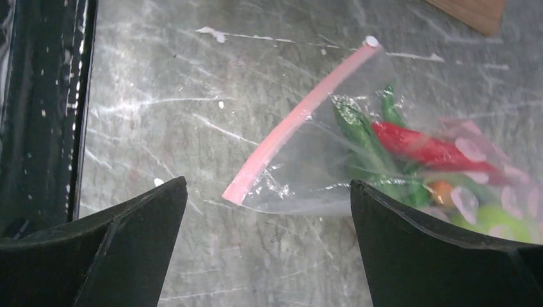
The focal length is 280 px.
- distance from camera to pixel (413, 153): 253 millimetres.
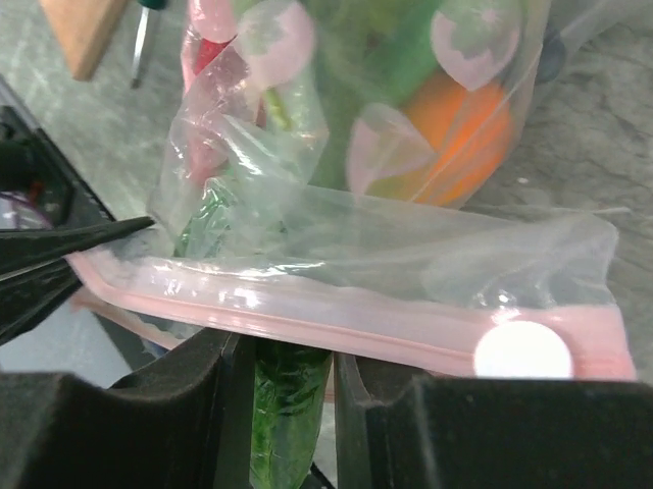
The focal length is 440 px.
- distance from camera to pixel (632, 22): 192 millimetres.
